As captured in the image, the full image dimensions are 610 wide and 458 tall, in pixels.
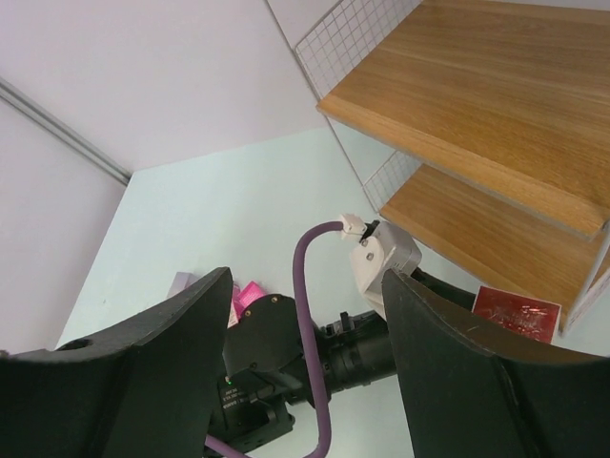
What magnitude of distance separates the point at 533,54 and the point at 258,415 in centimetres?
37.8

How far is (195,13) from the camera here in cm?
58.1

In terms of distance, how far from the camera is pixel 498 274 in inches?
18.47

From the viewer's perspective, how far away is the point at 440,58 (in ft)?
1.19

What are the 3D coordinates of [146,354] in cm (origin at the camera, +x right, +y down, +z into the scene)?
(-3.2, 2.4, 7.3)

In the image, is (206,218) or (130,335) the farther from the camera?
(206,218)

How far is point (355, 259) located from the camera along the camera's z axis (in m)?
0.28

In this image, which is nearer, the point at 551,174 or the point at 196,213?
the point at 551,174

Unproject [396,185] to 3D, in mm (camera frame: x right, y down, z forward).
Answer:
(145, -76, 616)

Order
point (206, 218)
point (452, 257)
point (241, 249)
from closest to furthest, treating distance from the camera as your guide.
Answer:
point (452, 257) < point (241, 249) < point (206, 218)

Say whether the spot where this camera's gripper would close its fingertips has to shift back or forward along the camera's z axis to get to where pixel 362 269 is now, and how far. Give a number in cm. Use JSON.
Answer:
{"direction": "forward", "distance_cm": 12.0}

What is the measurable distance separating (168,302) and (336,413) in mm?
443

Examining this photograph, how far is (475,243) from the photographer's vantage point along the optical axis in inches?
19.77

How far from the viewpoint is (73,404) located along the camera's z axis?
0.05m

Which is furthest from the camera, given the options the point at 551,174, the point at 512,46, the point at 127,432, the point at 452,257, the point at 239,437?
the point at 452,257

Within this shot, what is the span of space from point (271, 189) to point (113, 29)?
0.39 meters

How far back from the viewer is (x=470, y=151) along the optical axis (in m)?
0.29

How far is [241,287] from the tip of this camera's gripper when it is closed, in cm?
52.9

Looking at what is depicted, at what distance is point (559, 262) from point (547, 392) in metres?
0.48

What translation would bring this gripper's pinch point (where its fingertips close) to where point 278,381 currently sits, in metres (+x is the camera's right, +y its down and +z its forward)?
(-0.020, 0.090, 0.116)

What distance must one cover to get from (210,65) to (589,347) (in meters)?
0.69

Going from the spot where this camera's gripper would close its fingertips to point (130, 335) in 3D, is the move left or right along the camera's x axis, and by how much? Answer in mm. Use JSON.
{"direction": "left", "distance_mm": 38}

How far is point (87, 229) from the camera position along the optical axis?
0.94 m

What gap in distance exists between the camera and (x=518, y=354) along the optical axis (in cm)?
6.3

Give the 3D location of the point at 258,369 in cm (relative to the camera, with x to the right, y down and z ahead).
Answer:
(-3.3, 9.2, 24.7)

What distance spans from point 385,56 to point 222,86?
0.40m

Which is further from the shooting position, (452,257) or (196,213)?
(196,213)
